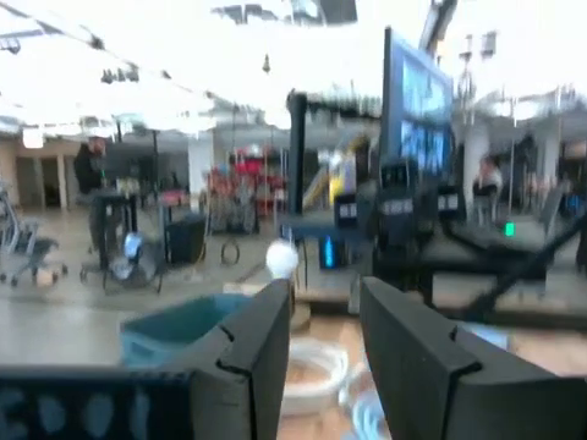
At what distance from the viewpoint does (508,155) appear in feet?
12.349

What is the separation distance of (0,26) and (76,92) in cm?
85.5

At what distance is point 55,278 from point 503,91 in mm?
4372

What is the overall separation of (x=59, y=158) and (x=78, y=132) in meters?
0.438

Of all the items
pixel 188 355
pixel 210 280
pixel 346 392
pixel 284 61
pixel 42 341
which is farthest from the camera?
pixel 284 61

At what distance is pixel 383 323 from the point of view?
3.30 inches

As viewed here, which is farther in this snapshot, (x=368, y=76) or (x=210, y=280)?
(x=368, y=76)

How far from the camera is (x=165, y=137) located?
4.433 meters

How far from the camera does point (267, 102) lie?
4.344m

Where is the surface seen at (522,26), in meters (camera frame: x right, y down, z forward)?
(2.026, -1.715, 3.529)

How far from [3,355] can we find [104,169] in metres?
2.128

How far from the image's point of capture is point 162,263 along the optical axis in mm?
3563

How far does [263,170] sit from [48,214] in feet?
8.731

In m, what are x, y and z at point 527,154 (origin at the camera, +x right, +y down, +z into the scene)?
(2.180, -0.610, 3.720)

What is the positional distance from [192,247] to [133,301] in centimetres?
93.3

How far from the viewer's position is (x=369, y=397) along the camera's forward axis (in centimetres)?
40.2

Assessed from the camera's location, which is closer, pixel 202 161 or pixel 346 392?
pixel 346 392

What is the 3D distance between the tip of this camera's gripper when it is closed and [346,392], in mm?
345

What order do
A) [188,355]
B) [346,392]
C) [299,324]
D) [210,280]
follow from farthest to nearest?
1. [210,280]
2. [299,324]
3. [346,392]
4. [188,355]

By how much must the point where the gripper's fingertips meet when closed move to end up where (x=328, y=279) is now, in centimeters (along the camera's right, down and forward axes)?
(5.6, 8.9, 62.1)

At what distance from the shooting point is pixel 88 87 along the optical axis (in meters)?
4.327

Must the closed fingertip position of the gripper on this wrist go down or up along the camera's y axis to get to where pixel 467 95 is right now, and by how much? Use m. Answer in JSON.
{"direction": "up", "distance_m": 1.212}

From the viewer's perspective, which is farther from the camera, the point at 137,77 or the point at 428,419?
the point at 137,77

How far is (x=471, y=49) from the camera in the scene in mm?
3700

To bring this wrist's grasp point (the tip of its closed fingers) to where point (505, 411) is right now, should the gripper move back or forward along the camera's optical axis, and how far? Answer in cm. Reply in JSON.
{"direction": "back", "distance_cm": 6.5}

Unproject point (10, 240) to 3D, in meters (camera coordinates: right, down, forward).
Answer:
(-3.014, 0.214, 4.109)

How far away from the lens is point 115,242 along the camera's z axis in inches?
145.78
